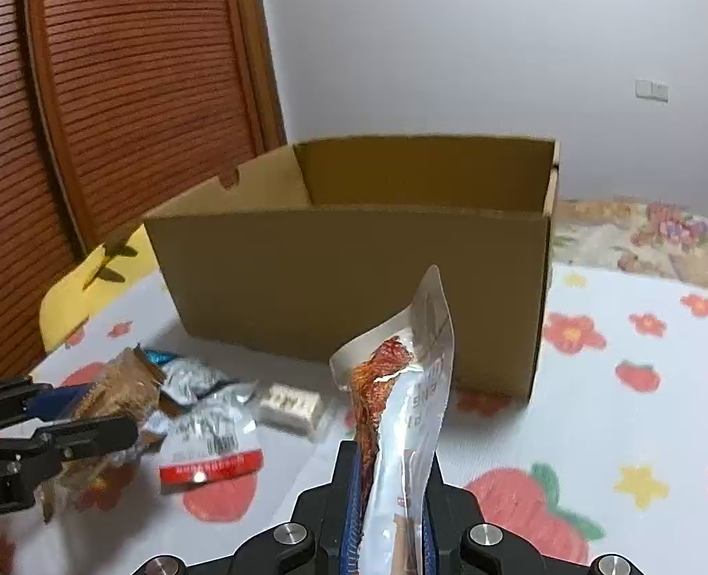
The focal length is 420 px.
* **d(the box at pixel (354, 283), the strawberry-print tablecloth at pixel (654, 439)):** 20.7 cm.
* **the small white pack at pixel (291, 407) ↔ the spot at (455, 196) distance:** 28.5 cm.
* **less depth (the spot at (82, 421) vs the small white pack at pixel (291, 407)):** The spot at (82, 421).
